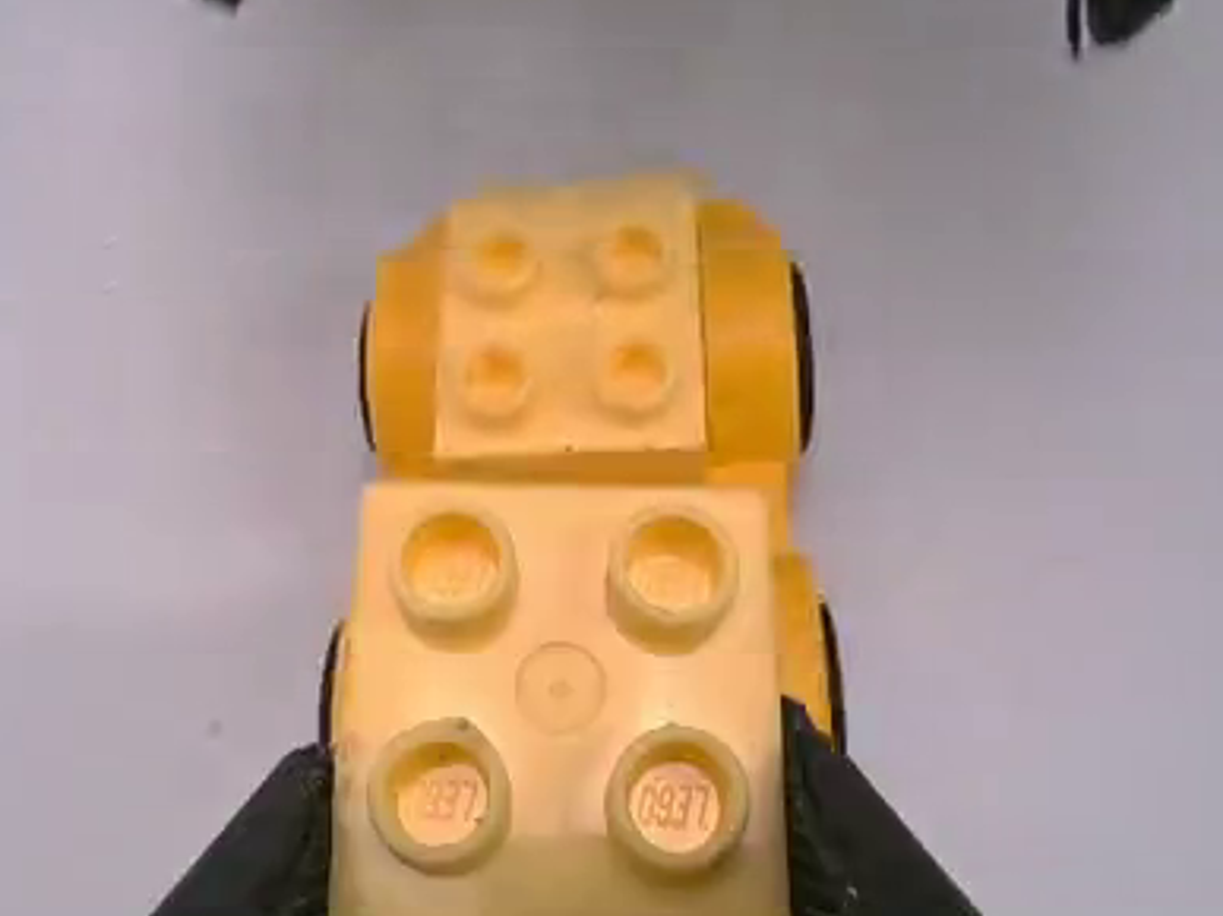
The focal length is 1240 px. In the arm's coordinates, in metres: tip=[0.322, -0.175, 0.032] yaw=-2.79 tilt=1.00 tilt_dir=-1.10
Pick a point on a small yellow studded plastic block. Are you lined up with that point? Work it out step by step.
Small yellow studded plastic block: at (560, 854)
Going straight down, the gripper lands at: (561, 810)
Error right in the image ~ 0.001 m
Error up in the image ~ -0.005 m
Image right, in the arm's axes = (cos(yaw), sin(yaw)) = (cos(-2.79), sin(-2.79)) = (-0.939, -0.344)
Image up, in the arm's axes = (-sin(yaw), cos(yaw)) = (0.344, -0.939)
Move = error right * image right + error up * image up = 0.001 * (-0.939, -0.344) + (-0.005) * (0.344, -0.939) = (-0.003, 0.004) m
Target = tip + move = (0.322, -0.175) + (-0.003, 0.004) = (0.319, -0.171) m
Distance to move = sqrt((-0.003)**2 + 0.004**2) = 0.005 m
Lined up (within 0.02 m)? 0.005 < 0.02, so yes
